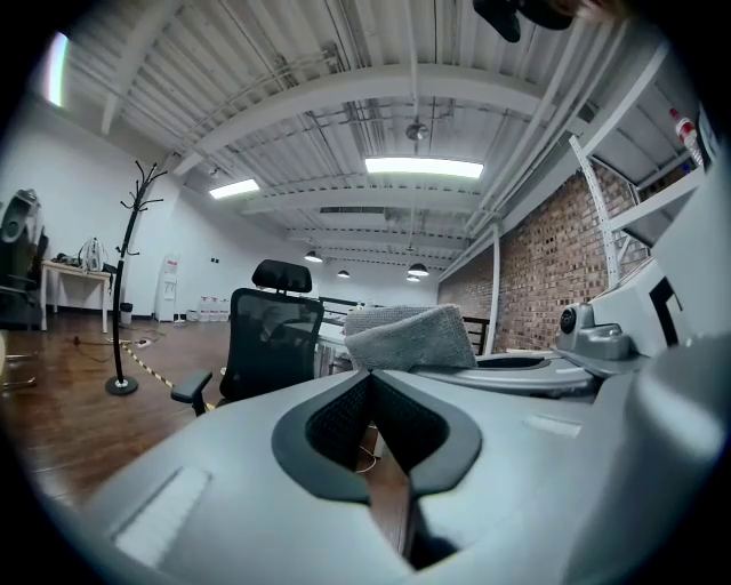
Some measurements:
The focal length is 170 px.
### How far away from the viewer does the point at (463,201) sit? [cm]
Close to 244.4 cm.

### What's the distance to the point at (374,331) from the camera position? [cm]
12.1 cm.

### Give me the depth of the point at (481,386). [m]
0.070 m.

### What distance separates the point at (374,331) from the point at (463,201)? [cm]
Around 316.3 cm, point to point.

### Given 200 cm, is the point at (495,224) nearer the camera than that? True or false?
false

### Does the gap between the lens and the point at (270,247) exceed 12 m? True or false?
false

